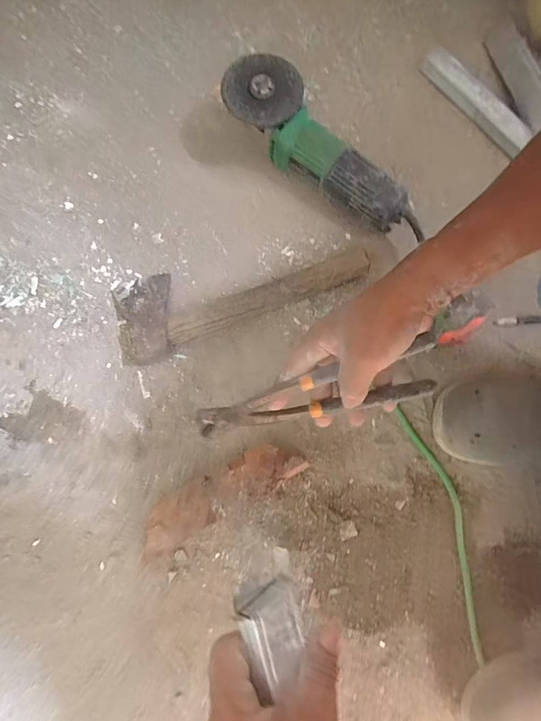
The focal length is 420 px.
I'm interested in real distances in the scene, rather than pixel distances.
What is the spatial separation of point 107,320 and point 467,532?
19.45 inches

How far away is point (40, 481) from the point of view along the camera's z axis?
47.7cm

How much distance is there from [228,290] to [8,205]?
0.319 meters

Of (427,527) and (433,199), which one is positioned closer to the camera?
(427,527)

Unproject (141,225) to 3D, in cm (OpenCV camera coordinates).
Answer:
(-17.1, -17.8, 55.9)

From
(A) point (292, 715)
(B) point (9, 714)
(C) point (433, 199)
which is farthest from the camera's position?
(C) point (433, 199)

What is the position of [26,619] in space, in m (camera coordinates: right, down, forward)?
(-0.257, 0.274, 0.447)

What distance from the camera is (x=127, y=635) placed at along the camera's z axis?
44.3 cm

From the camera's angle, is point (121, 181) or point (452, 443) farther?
point (121, 181)

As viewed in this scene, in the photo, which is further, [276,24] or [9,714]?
[276,24]

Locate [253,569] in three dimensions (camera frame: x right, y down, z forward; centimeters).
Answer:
(-1.9, 22.8, 46.3)

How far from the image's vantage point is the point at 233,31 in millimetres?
623

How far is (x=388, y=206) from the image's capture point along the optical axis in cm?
50.9

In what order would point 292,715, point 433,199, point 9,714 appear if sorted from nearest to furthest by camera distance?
point 292,715 → point 9,714 → point 433,199

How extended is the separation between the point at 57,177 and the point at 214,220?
0.735 ft

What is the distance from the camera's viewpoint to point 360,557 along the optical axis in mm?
470

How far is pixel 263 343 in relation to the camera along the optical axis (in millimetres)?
520

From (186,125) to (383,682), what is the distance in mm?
724

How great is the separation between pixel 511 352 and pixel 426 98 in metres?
0.387

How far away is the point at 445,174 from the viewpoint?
57.7cm

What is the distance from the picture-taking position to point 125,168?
58.1 cm

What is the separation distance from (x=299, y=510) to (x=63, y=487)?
0.873ft

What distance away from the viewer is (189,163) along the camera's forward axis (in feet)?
1.916
